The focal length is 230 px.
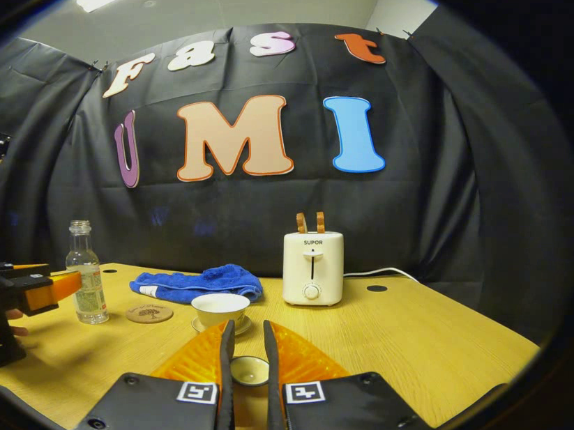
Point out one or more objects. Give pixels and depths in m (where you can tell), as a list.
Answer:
- cup (220, 309)
- lid (249, 369): 0.101 m

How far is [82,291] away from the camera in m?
0.225

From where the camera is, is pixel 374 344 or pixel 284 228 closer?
pixel 374 344

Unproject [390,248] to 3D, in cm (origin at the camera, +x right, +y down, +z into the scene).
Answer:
(32.9, 11.2, 63.8)

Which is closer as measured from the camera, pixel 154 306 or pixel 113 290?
pixel 154 306

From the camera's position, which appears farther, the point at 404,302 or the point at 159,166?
the point at 159,166

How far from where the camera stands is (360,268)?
2.155 ft

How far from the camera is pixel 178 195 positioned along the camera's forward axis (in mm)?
681

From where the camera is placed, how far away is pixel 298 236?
0.446m

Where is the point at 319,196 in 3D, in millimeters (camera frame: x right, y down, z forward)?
(97, -64, 659)

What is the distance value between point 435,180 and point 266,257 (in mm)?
631

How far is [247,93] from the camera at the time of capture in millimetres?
669

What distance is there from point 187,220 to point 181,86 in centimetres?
62.3

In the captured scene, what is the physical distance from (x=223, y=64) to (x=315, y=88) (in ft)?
1.299

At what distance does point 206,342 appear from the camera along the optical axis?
9.8cm

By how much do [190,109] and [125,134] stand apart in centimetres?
28.4

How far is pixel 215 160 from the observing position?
0.663 meters

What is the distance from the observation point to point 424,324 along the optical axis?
0.287 metres
